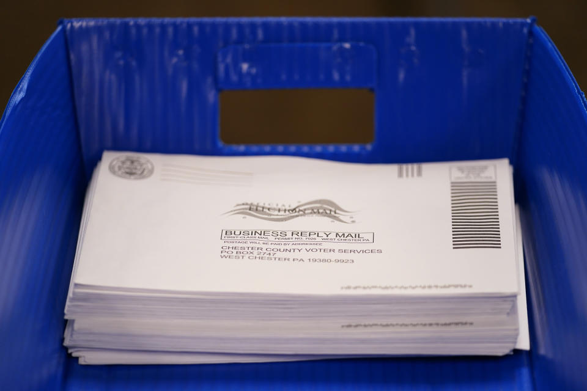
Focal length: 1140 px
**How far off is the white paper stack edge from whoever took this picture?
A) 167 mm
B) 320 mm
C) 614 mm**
C)

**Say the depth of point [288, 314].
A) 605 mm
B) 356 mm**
A)

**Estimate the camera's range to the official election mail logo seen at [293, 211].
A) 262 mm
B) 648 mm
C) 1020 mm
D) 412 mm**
B)

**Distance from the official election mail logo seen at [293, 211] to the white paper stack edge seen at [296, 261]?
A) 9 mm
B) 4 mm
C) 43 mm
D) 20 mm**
C)

